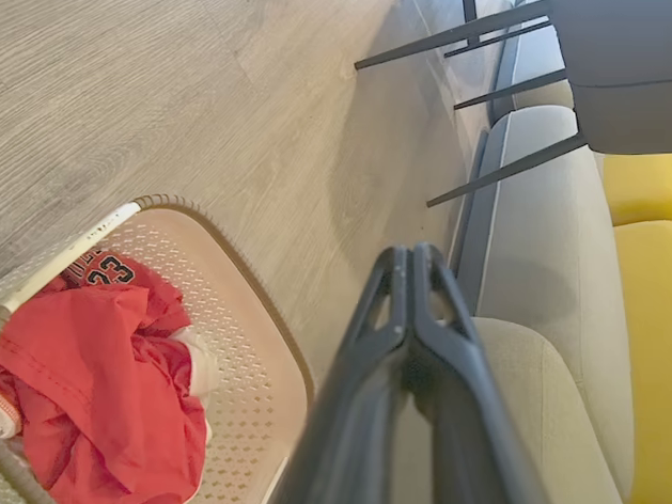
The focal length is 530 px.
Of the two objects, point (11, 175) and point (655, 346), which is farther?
point (655, 346)

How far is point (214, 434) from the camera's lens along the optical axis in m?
0.590

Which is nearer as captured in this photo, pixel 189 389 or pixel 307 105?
pixel 189 389

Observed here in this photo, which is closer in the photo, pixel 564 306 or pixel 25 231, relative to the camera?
pixel 25 231

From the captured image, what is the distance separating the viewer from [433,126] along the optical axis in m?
1.371

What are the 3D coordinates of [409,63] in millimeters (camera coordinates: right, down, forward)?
(186, -489, 1295)

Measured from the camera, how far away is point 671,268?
1.733m

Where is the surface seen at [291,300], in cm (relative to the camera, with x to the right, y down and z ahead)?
(-6.3, 6.9, 80.1)

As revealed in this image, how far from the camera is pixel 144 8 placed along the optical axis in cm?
64.9

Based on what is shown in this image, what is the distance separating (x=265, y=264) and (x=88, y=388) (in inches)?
13.12

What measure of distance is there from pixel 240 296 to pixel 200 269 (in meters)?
0.046

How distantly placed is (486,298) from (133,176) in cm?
80.2

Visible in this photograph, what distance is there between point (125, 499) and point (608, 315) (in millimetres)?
1082

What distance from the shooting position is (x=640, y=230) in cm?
191.1

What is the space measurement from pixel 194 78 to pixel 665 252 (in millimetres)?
1799

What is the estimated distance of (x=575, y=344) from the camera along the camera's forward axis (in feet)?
3.210

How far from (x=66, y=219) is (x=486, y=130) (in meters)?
1.537

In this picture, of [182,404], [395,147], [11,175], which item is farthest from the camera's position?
[395,147]

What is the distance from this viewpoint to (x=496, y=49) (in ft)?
6.772

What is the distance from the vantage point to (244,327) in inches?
21.92

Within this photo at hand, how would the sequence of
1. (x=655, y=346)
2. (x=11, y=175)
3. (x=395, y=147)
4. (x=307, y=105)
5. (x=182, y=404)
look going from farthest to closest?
1. (x=655, y=346)
2. (x=395, y=147)
3. (x=307, y=105)
4. (x=182, y=404)
5. (x=11, y=175)

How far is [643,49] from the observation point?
825 mm

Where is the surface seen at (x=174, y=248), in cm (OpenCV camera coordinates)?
(-14.4, -0.6, 50.6)
